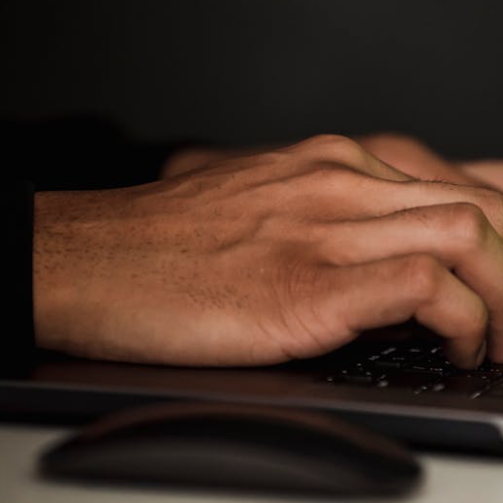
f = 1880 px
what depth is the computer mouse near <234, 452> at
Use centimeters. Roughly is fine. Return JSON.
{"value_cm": 52}
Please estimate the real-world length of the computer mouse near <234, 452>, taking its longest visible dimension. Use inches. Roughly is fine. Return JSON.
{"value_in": 4}
